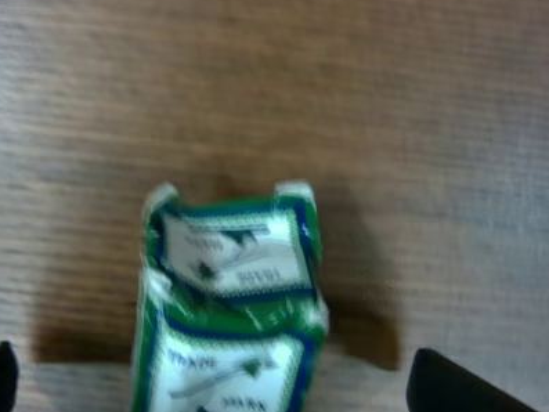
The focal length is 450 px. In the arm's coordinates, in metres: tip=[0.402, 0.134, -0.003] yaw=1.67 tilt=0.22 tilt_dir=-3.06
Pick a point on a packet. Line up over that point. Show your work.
Packet: at (231, 304)
Where the gripper would land: (212, 369)
Error right in the image ~ 0.003 m
Error up in the image ~ 0.021 m
Image right, in the arm's axes = (cos(yaw), sin(yaw)) = (cos(1.67), sin(1.67)) = (-0.099, 0.995)
Image up, in the arm's axes = (-sin(yaw), cos(yaw)) = (-0.995, -0.099)
Move = error right * image right + error up * image up = 0.003 * (-0.099, 0.995) + 0.021 * (-0.995, -0.099) = (-0.021, 0.001) m
New position = tip + move = (0.402, 0.134) + (-0.021, 0.001) = (0.381, 0.135) m
Distance to move = sqrt((-0.021)**2 + 0.001**2) = 0.021 m
Lined up before moving (within 0.02 m)? 0.021 >= 0.02, so no
